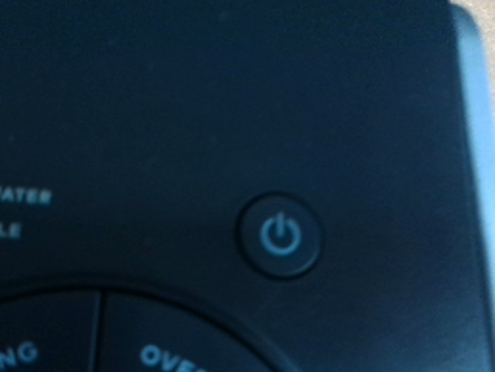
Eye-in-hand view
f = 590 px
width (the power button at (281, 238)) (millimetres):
12
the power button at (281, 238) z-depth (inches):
3.2
